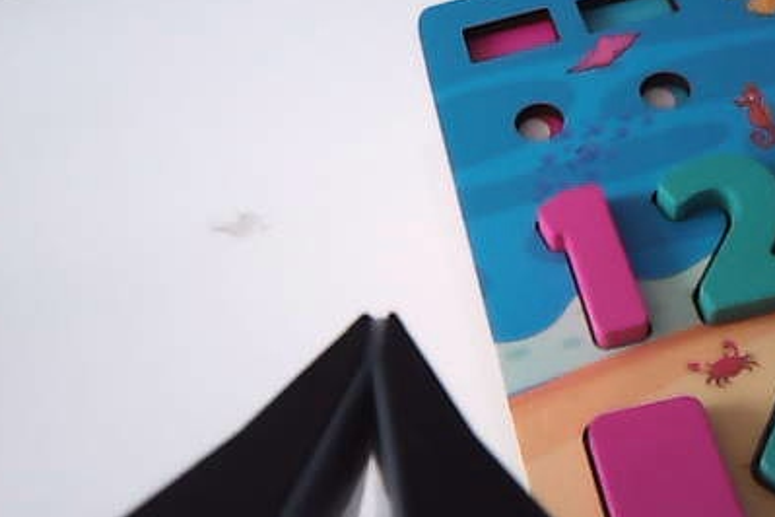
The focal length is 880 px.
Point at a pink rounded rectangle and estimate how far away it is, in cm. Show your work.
Location: (671, 482)
Edge pixels: (606, 514), (731, 477)
Size in pixels = sqrt((731 - 606)**2 + (514 - 477)**2) = 130 px
True size ~ 2.4 cm
Depth = focal length * true size / size in pixels = 880 * 2.4 / 130 = 16.2 cm
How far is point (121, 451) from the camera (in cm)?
23.4
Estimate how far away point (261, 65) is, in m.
0.38
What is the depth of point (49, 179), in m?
0.34
